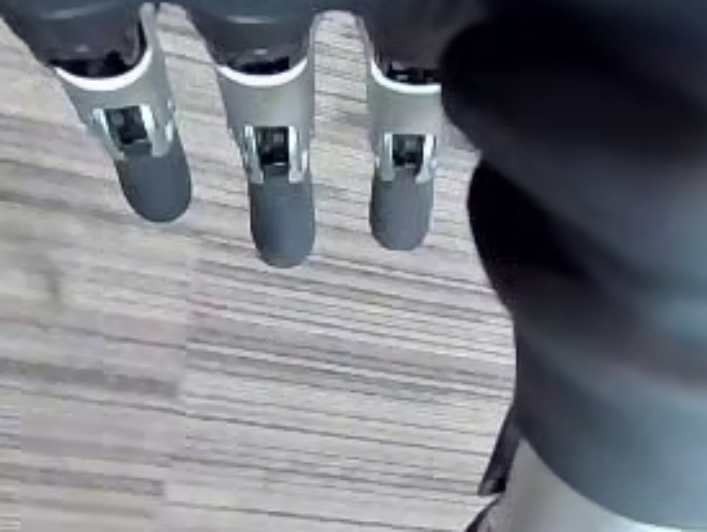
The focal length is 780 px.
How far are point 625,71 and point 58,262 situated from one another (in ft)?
1.641

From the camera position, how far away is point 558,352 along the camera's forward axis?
90 millimetres

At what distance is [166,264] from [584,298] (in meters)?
0.480

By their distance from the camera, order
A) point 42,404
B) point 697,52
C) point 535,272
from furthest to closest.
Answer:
point 42,404 → point 535,272 → point 697,52

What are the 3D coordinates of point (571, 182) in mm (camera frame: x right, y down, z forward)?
(20, -8, 74)

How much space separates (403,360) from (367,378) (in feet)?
0.104

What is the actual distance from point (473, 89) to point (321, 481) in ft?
1.619

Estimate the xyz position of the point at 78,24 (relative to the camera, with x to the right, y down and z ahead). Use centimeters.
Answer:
(-3.8, -3.3, 11.3)

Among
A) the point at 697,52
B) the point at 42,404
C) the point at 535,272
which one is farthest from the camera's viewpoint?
the point at 42,404

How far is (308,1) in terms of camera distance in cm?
9.6

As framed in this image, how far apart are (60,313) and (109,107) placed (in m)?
0.386

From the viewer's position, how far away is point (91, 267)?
0.524 m

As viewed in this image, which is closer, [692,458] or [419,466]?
[692,458]

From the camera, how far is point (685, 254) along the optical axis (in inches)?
2.83

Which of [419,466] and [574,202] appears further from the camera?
[419,466]

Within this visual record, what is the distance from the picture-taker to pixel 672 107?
66 mm

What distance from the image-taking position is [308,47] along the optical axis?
0.155m

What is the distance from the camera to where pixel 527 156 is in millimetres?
77

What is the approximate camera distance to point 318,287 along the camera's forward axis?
0.569 meters

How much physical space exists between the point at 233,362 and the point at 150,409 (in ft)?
0.208

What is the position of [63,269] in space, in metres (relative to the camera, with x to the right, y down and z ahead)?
(-0.189, 0.004, 0.518)

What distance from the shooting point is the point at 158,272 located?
53.7 centimetres
